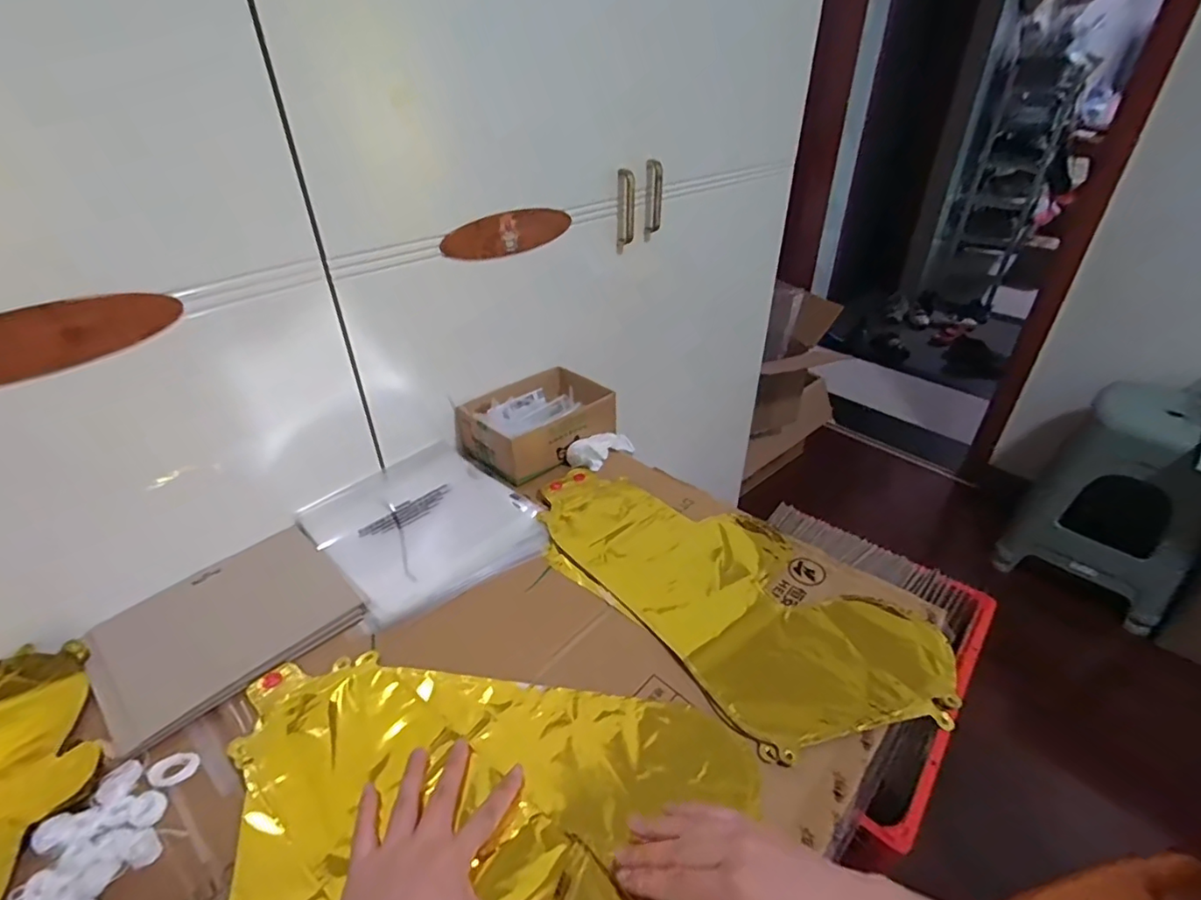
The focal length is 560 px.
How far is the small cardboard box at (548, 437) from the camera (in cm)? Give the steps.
Opposite edges: (464, 456), (614, 391)
Actual size ~ 22.4 cm
Apparent size = sqrt((614 - 464)**2 + (456 - 391)**2) = 163 px
Depth = focal length * actual size / apparent size = 560 * 22.4 / 163 = 77.0 cm
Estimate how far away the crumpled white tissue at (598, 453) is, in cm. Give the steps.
Opposite edges: (565, 462), (632, 443)
Actual size ~ 9.4 cm
Apparent size = sqrt((632 - 565)**2 + (462 - 443)**2) = 70 px
Depth = focal length * actual size / apparent size = 560 * 9.4 / 70 = 75.2 cm
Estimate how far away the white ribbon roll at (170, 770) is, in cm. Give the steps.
Opposite edges: (147, 781), (200, 759)
Actual size ~ 4.3 cm
Apparent size = sqrt((200 - 147)**2 + (781 - 759)**2) = 57 px
Depth = focal length * actual size / apparent size = 560 * 4.3 / 57 = 42.2 cm
